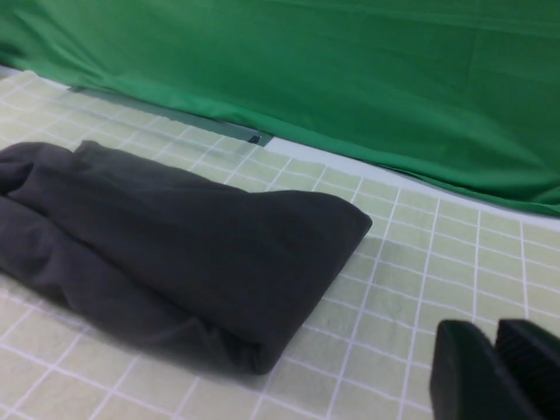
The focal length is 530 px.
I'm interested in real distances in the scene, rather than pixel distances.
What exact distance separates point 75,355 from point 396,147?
0.47 meters

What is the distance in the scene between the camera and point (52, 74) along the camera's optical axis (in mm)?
785

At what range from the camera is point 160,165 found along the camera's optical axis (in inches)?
23.24

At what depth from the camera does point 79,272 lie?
408 mm

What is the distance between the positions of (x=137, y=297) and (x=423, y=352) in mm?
234

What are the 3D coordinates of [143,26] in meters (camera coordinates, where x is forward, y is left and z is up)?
(0.733, 0.185, 0.249)

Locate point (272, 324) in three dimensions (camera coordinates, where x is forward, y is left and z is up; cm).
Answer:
(38.4, 0.5, -8.3)

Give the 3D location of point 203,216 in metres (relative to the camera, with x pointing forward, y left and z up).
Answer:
(0.482, 0.069, -0.006)

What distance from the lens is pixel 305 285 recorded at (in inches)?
16.71

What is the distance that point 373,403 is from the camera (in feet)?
1.26

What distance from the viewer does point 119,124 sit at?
2.267 feet

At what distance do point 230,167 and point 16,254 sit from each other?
0.913 feet

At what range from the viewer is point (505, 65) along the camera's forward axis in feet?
1.97

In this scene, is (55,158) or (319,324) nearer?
(319,324)

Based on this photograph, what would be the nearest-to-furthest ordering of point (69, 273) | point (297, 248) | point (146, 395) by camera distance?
point (146, 395), point (69, 273), point (297, 248)

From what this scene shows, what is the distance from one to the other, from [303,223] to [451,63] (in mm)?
295

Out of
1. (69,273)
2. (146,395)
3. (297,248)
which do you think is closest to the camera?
(146,395)

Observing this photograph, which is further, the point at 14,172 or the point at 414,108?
the point at 414,108

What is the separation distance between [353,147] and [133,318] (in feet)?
1.34

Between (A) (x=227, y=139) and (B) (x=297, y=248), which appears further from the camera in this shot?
(A) (x=227, y=139)

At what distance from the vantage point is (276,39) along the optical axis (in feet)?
2.22

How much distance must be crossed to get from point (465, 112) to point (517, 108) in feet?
0.19

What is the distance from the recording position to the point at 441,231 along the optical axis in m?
0.59
